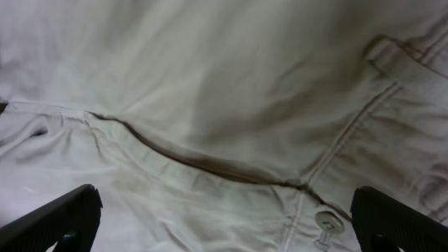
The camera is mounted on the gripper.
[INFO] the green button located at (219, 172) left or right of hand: Not visible
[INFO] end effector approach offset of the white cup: Can't see any white cup
